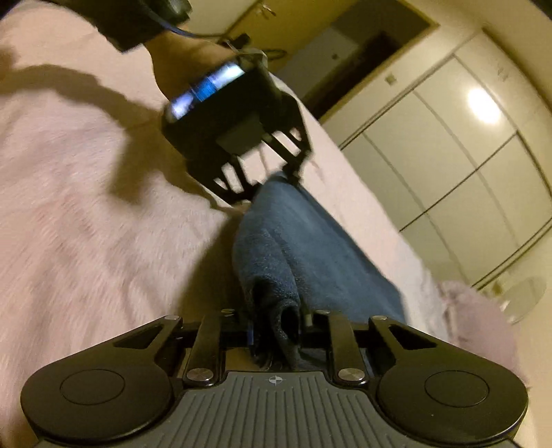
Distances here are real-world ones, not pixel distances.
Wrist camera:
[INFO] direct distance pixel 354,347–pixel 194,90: 194 millimetres
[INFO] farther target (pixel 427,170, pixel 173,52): pixel 427,170
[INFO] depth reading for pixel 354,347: 68 millimetres
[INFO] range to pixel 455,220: 1711 millimetres
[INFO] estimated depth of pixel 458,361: 51 millimetres
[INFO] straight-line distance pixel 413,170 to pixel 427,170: 128 millimetres
